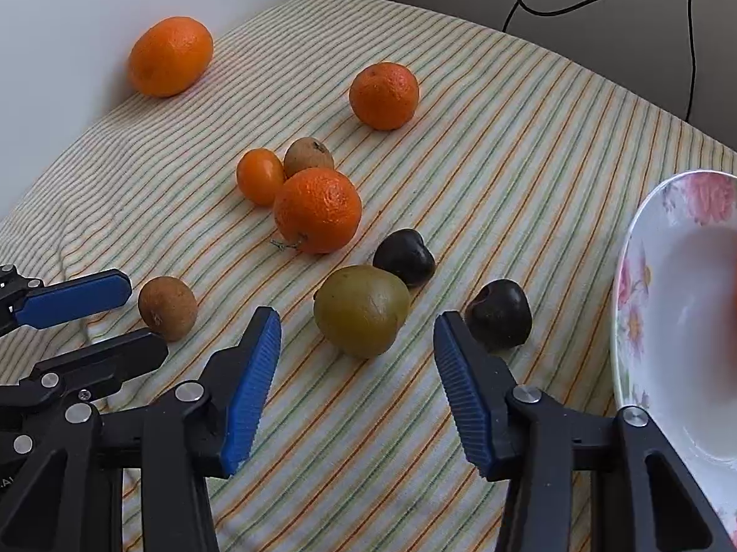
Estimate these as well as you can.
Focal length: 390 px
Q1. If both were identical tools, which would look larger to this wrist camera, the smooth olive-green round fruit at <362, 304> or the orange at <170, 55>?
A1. The smooth olive-green round fruit.

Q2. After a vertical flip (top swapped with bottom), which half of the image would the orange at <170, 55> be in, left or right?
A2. Left.

